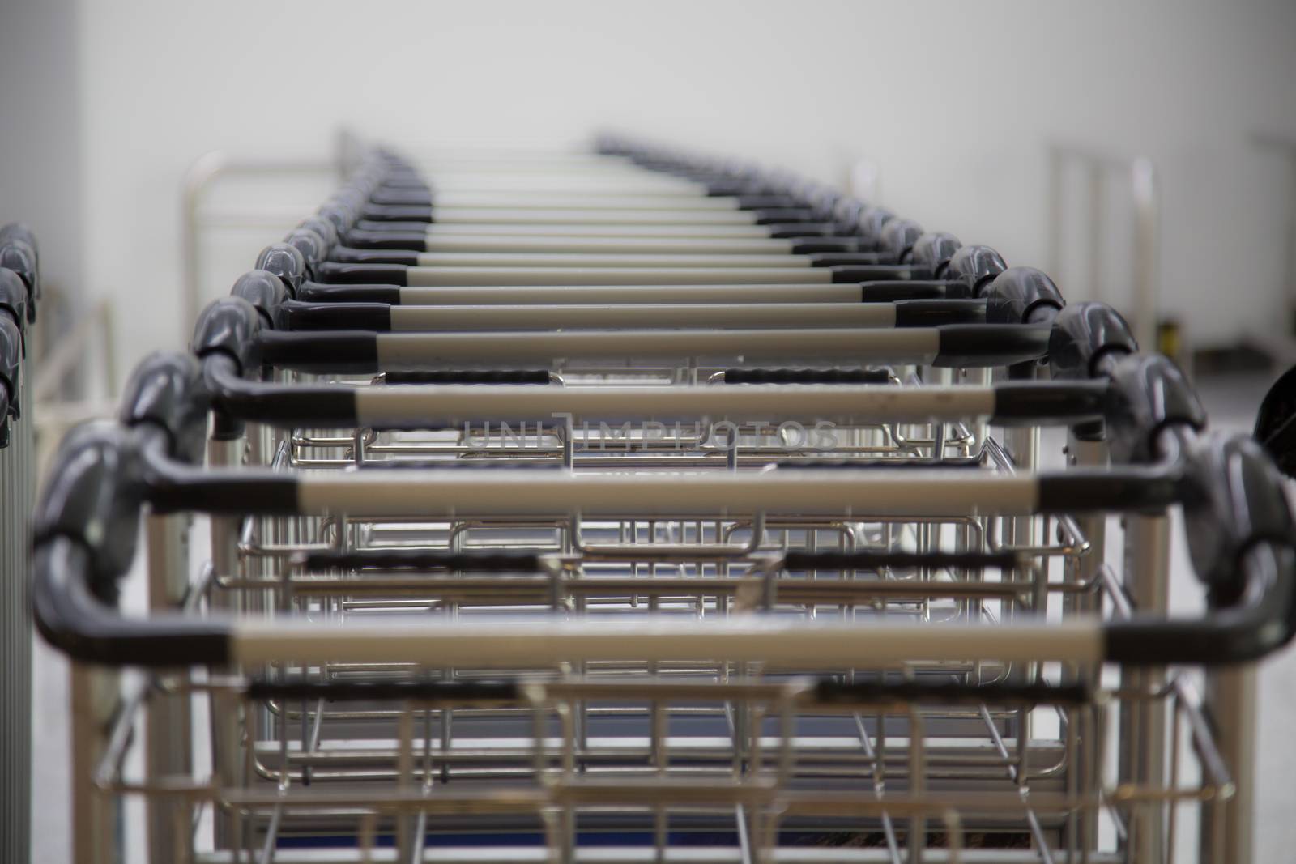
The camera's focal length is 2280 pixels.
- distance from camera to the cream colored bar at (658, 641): 112 cm
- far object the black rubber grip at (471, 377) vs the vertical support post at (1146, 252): The vertical support post
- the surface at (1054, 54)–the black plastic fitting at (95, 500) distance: 438 cm
